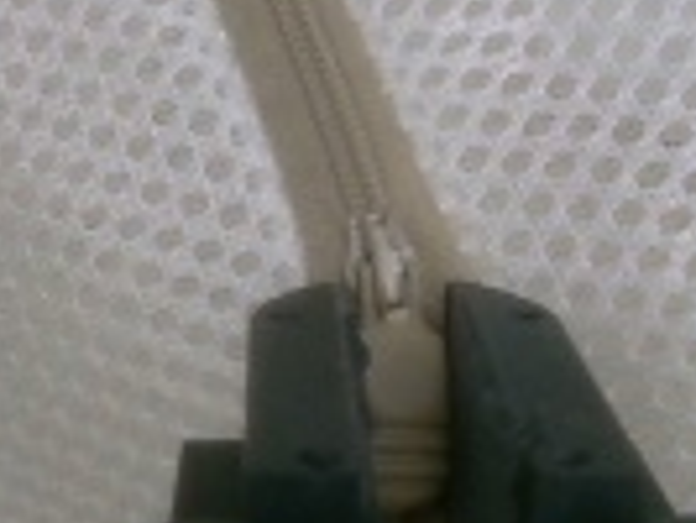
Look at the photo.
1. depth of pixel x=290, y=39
About 0.115 metres.
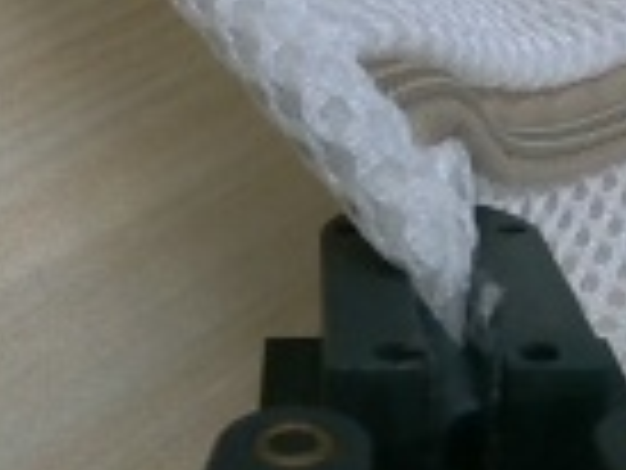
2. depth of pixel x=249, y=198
About 0.133 metres.
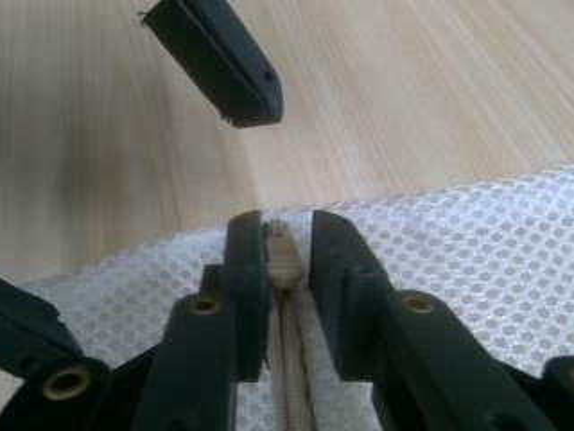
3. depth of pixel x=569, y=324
About 0.116 metres.
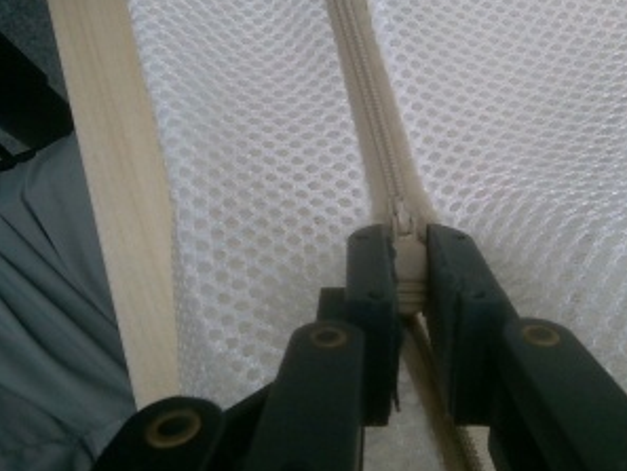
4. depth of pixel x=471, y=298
About 0.069 metres.
